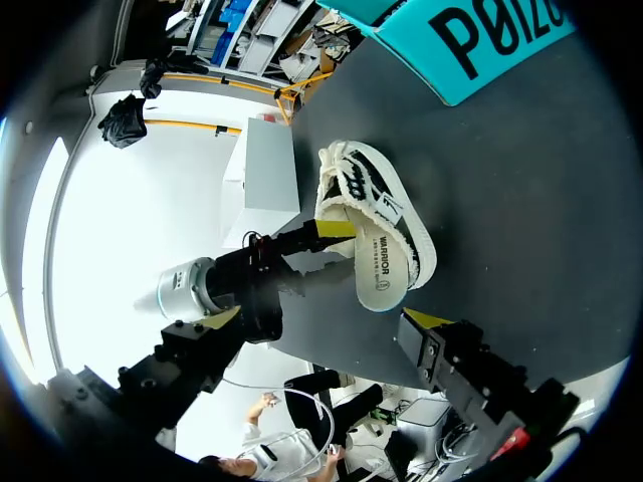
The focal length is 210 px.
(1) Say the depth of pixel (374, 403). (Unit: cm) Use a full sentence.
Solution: From the lens, pixel (374, 403) is about 89.9 cm away.
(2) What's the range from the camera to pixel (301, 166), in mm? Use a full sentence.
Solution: In this image, the depth of pixel (301, 166) is roughly 515 mm.
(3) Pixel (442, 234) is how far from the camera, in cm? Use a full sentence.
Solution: The camera sees pixel (442, 234) at a depth of 22.9 cm.
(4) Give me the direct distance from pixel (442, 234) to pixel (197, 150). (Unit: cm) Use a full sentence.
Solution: A straight line from pixel (442, 234) to pixel (197, 150) would be 201.2 cm long.
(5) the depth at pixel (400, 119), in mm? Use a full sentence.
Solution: Relative to the camera, pixel (400, 119) sits at a depth of 272 mm.
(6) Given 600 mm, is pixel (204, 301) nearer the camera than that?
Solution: Yes
